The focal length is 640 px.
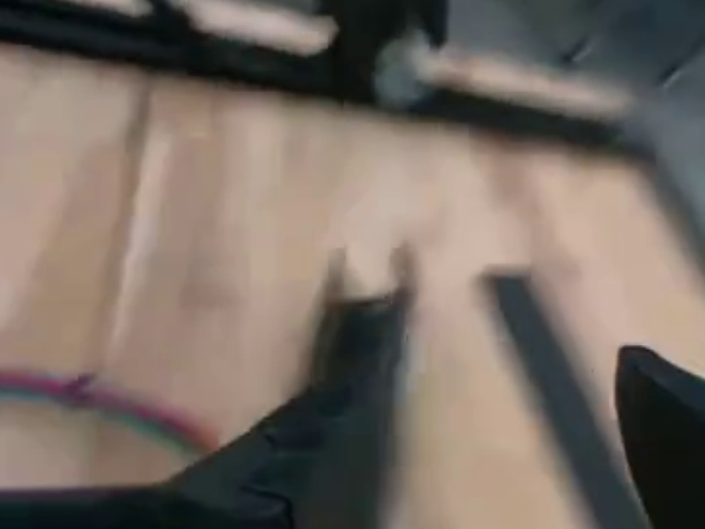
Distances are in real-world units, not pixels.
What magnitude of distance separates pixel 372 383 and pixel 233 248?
39.7 cm

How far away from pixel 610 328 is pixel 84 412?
38.5 cm

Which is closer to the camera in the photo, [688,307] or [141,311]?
[141,311]

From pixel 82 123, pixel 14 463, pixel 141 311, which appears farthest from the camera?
pixel 82 123

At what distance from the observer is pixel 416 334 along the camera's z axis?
1.496 feet

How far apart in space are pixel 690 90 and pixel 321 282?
9.432ft

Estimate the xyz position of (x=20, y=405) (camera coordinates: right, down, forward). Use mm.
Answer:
(-173, 74, 360)

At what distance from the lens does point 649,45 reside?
295.9 centimetres

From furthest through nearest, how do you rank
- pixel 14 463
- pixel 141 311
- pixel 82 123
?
pixel 82 123, pixel 141 311, pixel 14 463

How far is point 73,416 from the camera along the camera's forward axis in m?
0.361

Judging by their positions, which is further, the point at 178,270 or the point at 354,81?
the point at 354,81

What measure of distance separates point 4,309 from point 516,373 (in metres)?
0.328

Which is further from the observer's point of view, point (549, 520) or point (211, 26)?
point (211, 26)

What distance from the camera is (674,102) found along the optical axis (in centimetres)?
259.2

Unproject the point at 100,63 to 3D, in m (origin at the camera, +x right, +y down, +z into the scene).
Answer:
(-0.224, -0.182, 0.603)

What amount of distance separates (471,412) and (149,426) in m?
0.196

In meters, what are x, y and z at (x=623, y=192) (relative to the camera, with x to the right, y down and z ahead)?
(0.301, -0.080, 0.665)

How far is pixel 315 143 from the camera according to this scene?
1.945 feet

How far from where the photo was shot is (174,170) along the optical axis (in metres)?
0.521

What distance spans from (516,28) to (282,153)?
2499 mm

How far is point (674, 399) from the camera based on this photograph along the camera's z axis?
0.079 metres

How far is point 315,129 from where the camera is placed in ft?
1.997

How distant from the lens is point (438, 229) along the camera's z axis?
54.5 centimetres
